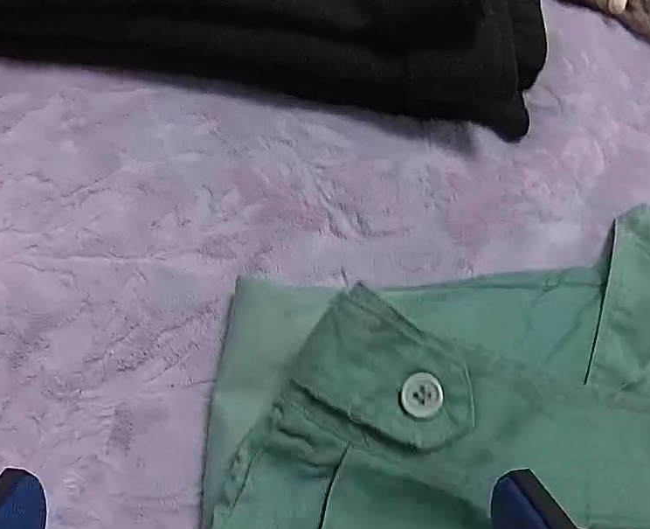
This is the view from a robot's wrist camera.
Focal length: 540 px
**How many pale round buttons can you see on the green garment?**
One button.

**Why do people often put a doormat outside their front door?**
It lets people wipe dirt and water off their shoes before they come inside.

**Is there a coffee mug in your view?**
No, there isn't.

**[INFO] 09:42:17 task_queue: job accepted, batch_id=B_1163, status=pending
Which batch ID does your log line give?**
B_1163

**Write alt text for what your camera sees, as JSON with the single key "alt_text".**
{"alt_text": "A green garment and folded black fabric lying on a soft lilac surface"}

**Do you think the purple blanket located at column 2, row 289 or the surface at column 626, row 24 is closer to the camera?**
Going with the purple blanket located at column 2, row 289.

